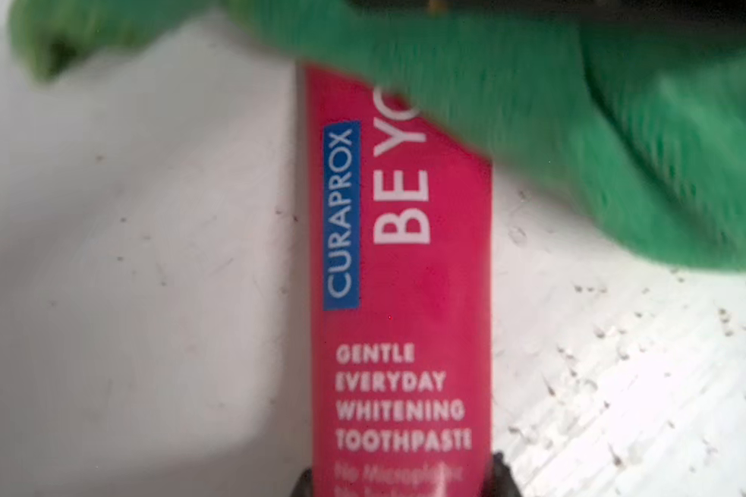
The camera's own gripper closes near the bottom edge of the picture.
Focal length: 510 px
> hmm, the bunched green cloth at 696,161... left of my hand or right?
Looks like right.
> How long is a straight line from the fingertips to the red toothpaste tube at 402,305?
3.6 centimeters.
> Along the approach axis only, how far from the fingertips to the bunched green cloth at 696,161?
Estimated 1.2 centimeters.
